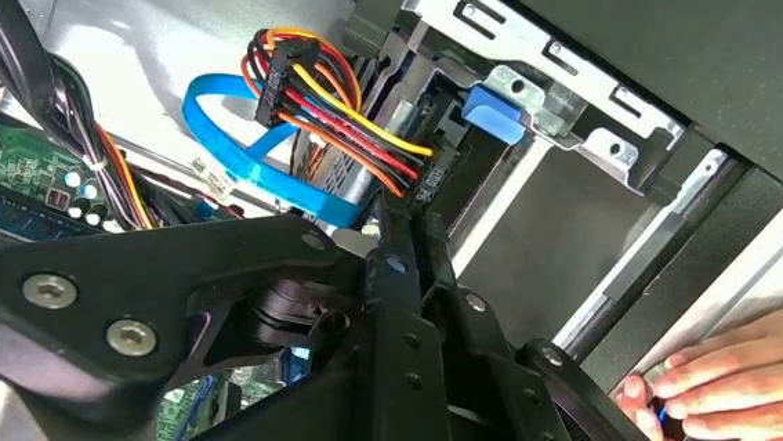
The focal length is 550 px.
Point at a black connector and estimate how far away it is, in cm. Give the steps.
Pixel: (298, 50)
Edge pixels: (261, 124), (303, 40)
Size in the image = sqrt((303 - 261)^2 + (124 - 40)^2) = 94 px
True size: about 2.6 cm
Distance from the camera = focal length * true size / size in the image = 550 * 2.6 / 94 = 15.2 cm
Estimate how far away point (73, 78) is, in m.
0.22
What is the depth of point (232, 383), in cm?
33.4
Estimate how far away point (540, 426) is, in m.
0.09
